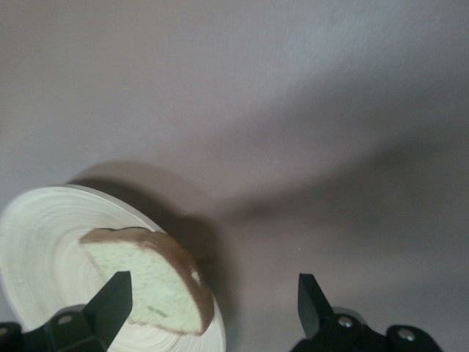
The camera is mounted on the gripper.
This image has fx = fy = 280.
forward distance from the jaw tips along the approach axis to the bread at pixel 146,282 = 4 inches
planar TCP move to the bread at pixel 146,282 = 3 inches to the left; 2 inches down
